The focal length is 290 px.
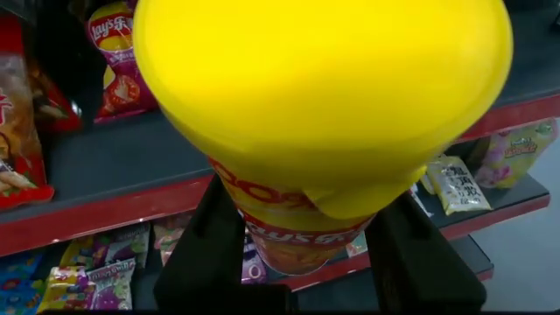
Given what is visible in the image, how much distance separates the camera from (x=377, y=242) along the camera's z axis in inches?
3.57

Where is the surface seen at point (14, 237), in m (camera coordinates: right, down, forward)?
(-0.316, 0.088, 0.338)

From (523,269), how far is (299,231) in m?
1.565

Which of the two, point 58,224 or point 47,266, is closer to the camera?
point 58,224

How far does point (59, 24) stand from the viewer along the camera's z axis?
459mm

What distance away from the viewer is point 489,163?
79.3 cm

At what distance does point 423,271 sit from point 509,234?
5.249 feet

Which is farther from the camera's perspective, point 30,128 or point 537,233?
point 537,233

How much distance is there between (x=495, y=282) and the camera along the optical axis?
1.148 m

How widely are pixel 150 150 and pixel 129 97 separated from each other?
0.101 m

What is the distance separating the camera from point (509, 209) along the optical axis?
80.9cm

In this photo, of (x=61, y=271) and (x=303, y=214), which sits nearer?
(x=303, y=214)

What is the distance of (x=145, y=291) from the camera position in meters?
0.672

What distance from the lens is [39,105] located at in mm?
427

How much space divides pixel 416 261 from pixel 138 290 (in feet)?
2.489

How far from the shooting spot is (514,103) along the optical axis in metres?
0.423

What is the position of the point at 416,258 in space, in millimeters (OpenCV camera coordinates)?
(36, 25, 73)
